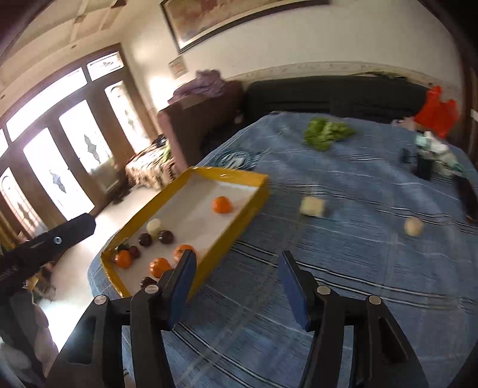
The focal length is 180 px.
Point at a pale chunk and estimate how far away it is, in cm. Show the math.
Position in the image: (312, 206)
Endpoints: (311, 216), (314, 196)
Apparent span = sqrt((314 - 311)**2 + (216 - 196)**2) = 20 px
Real span ~ 3.1 cm
Depth = focal length * real span / apparent span = 180 * 3.1 / 20 = 27.9 cm
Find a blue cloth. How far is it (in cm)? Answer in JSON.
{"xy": [344, 269], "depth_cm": 19.8}
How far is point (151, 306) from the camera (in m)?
0.063
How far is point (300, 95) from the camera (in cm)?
123.2
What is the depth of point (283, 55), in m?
1.212
